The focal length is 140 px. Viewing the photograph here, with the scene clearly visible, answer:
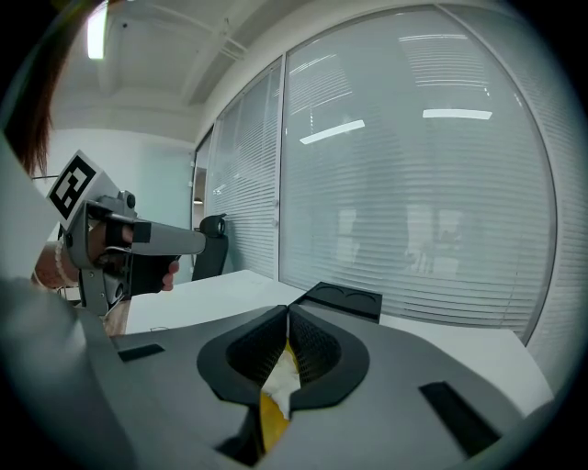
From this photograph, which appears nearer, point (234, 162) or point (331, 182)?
point (331, 182)

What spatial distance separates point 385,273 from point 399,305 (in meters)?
0.113

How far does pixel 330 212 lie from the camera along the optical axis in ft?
1.594

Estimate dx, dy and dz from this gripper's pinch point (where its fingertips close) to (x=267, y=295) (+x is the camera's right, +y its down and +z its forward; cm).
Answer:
(-9.4, 17.8, 39.1)

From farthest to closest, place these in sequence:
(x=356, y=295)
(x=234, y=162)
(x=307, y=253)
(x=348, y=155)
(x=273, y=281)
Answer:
(x=234, y=162) → (x=273, y=281) → (x=307, y=253) → (x=348, y=155) → (x=356, y=295)

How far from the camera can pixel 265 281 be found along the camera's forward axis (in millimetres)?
628

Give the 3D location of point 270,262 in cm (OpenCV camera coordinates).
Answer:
(-11.9, 13.9, 68.3)

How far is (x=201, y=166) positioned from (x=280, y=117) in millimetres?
1781

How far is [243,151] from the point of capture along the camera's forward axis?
0.827m

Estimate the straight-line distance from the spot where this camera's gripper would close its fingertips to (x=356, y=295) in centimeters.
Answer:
32.1

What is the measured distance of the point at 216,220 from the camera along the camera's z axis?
83.4cm

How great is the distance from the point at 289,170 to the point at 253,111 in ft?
2.187

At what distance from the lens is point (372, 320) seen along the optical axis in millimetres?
259

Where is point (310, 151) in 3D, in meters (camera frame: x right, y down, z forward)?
(0.065, -0.343, 0.521)

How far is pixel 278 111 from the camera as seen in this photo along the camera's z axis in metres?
0.609

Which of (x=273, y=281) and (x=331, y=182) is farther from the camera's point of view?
(x=273, y=281)

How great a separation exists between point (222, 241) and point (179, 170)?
1.799 m

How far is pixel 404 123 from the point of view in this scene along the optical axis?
0.292 metres

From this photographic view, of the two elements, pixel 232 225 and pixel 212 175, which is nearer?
pixel 232 225

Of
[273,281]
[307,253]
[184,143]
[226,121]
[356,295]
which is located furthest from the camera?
[184,143]

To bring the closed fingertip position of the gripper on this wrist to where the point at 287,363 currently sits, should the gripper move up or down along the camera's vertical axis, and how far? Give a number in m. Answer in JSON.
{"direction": "down", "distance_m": 0.196}

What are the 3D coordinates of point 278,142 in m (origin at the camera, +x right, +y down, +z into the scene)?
(-0.076, -0.452, 0.613)

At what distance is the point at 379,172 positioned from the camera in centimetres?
36.7

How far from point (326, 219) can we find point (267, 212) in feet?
1.048

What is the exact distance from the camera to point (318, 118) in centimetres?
48.2

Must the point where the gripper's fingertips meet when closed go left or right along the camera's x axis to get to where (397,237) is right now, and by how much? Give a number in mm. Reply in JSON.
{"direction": "right", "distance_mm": 305}

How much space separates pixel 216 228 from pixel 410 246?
0.960m
